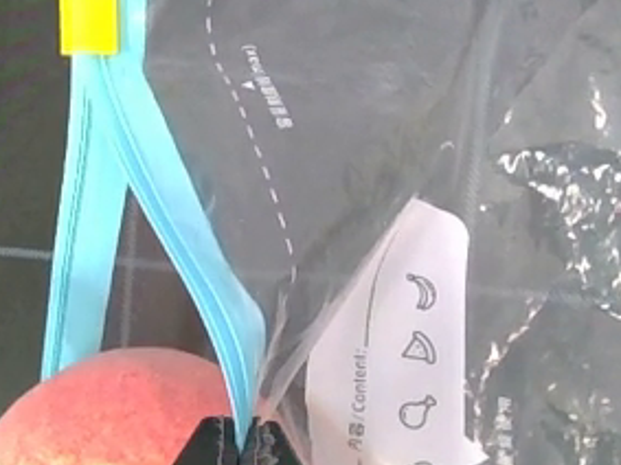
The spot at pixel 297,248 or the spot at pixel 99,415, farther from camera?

The spot at pixel 297,248

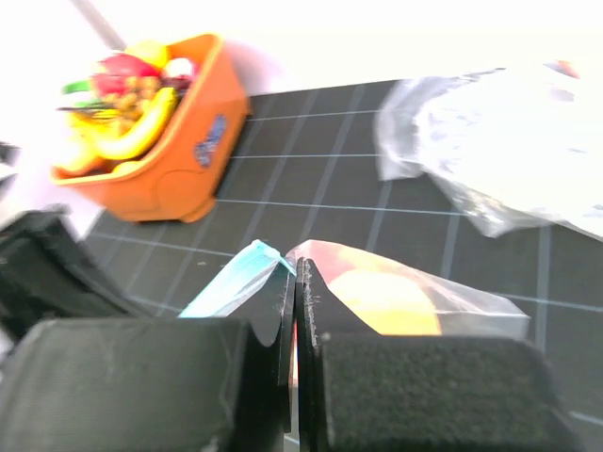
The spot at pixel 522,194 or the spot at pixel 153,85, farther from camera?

The spot at pixel 153,85

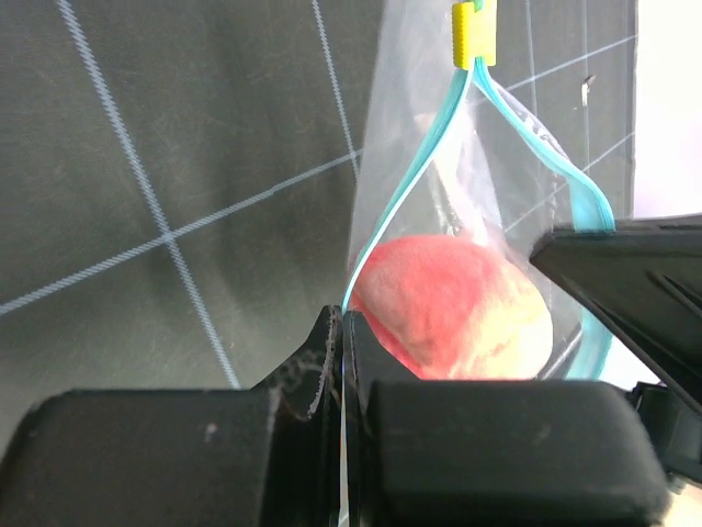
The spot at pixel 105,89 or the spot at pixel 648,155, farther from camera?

The spot at pixel 648,155

